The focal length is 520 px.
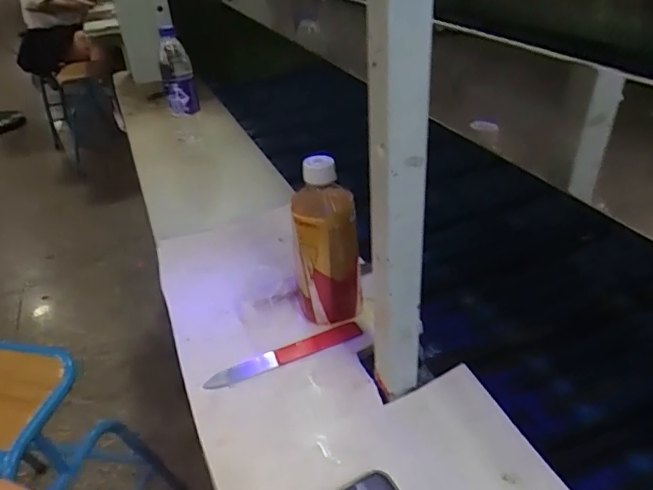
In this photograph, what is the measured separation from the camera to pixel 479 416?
0.459 metres

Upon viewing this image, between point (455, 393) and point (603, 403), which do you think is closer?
point (455, 393)

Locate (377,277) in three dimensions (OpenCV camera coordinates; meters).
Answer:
(0.042, 0.027, 0.423)

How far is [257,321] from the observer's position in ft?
1.924

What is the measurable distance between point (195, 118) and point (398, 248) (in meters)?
0.799

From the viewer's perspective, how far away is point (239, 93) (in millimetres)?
1500

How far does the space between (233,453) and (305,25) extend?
2.915 feet

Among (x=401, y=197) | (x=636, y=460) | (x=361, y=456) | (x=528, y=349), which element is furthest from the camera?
(x=528, y=349)

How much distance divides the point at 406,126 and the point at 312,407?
0.279m

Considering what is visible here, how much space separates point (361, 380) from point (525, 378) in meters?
0.206

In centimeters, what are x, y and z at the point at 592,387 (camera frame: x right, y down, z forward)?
(29.6, 15.9, 57.9)

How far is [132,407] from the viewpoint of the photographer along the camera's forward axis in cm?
140.4

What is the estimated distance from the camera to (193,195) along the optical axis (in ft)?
2.810

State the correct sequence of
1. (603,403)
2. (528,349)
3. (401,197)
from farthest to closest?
(528,349) > (603,403) > (401,197)

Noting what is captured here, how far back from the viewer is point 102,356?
1.636 metres

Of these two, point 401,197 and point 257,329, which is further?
point 257,329

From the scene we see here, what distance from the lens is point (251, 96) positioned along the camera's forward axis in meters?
1.501

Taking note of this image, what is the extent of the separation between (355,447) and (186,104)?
0.819 metres

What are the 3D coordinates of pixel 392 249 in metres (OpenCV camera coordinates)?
(0.051, 0.003, 0.403)

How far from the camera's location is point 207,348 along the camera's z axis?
1.859ft

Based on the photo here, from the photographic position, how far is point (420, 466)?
0.430m

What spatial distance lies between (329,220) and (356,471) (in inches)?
8.77

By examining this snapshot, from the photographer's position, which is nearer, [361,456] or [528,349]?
[361,456]
